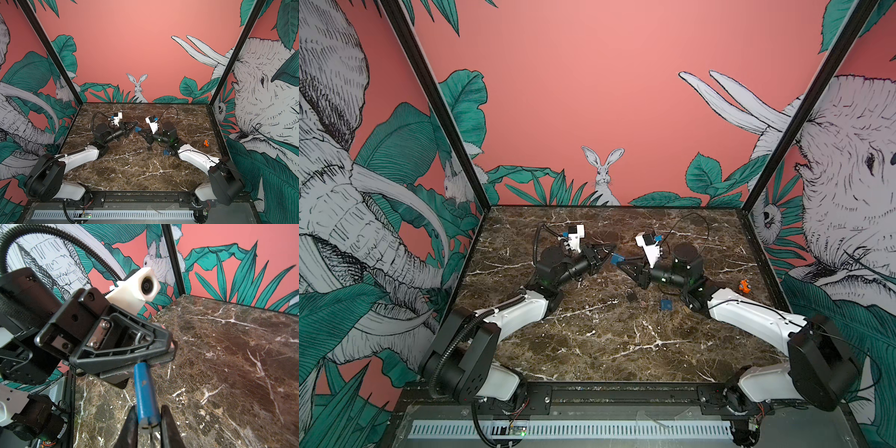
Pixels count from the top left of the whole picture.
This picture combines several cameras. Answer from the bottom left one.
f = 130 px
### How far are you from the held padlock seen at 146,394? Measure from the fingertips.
0.024 m.

